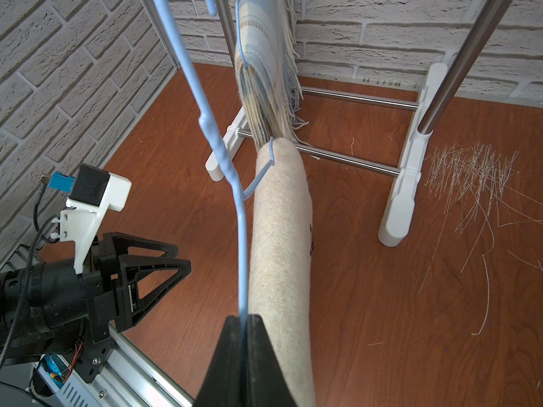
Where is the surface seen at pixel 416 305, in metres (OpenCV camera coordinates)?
(0.220, 0.147, 0.383)

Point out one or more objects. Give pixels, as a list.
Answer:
- hanger (242, 253)

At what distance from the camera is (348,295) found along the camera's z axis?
398 mm

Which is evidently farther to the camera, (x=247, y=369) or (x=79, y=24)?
(x=79, y=24)

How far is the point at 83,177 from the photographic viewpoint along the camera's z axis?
19.3cm

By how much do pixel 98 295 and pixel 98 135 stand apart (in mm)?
633

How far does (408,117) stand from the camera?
1.722 ft

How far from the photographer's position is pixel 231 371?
0.214ft

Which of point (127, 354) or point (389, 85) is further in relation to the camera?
point (389, 85)

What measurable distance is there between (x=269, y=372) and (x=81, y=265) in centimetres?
22.3

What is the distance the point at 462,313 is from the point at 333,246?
0.194 metres

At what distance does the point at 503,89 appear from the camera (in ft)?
1.728

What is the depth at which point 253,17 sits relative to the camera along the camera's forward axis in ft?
0.971

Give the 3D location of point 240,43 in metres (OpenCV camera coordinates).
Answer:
(-0.040, -0.187, 0.280)

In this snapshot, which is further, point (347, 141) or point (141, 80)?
point (141, 80)

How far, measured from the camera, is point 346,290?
40.2 centimetres

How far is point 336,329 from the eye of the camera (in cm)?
37.8

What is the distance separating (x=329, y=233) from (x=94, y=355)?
48.5 centimetres
